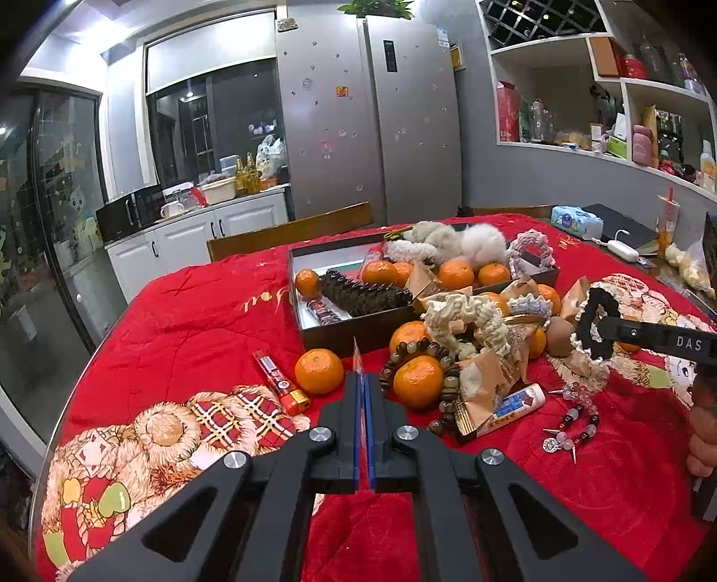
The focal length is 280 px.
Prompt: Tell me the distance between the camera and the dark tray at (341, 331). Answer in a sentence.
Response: In this image, the depth of the dark tray at (341, 331) is roughly 22.7 cm.

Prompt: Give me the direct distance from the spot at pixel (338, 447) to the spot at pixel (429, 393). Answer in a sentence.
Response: From the spot at pixel (338, 447) to the spot at pixel (429, 393) it is 11.3 cm.

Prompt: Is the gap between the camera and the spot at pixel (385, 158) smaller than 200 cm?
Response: Yes.

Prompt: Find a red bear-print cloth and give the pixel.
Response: (188, 323)

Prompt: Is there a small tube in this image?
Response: Yes.

